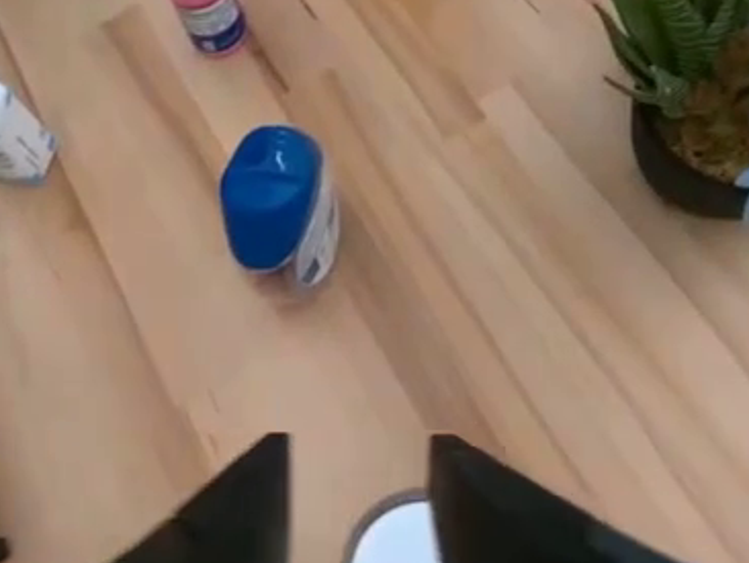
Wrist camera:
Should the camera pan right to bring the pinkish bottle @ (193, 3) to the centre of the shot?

no

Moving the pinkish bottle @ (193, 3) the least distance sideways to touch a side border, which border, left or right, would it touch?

left

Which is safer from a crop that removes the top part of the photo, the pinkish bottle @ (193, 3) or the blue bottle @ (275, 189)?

the blue bottle

